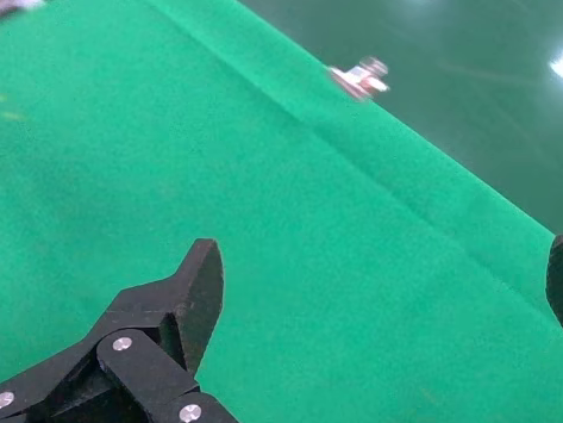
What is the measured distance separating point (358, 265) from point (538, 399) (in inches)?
7.41

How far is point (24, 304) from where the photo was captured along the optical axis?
568 millimetres

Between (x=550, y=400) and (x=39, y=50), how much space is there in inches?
31.86

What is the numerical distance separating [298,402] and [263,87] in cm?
37.6

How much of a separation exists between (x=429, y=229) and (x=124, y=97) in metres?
0.44

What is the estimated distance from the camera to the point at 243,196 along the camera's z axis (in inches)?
22.19

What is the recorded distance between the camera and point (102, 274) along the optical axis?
561mm

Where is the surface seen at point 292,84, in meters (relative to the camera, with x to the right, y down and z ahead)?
(0.015, -0.152, 0.630)

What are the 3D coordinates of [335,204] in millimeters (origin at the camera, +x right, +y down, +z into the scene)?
(55, -7, 521)

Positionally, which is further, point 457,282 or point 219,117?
point 219,117

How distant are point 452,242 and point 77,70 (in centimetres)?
57.7

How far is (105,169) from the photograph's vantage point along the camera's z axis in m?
0.64

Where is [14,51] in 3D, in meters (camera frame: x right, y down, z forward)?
(-0.392, -0.237, 0.837)

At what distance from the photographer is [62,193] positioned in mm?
642

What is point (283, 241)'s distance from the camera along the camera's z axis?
516 millimetres

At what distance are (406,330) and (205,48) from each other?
0.47 metres

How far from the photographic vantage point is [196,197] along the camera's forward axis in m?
0.58

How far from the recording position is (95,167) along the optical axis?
0.65 metres

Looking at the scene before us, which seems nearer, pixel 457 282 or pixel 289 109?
pixel 457 282

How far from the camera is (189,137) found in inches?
24.95
